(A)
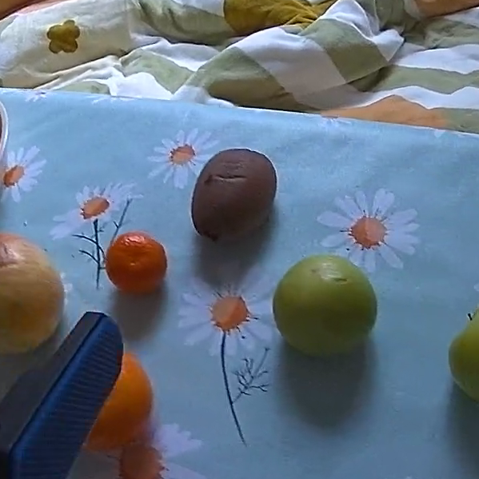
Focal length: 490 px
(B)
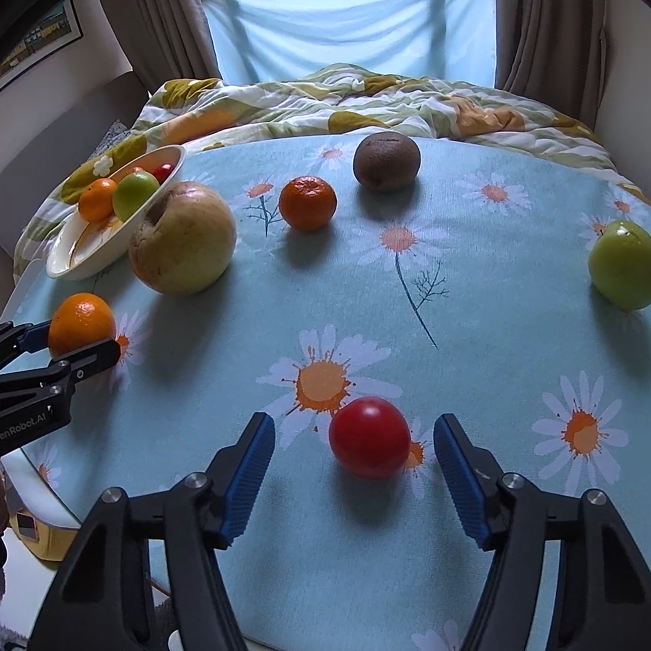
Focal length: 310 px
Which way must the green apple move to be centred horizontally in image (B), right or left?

right

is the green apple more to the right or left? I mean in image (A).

right

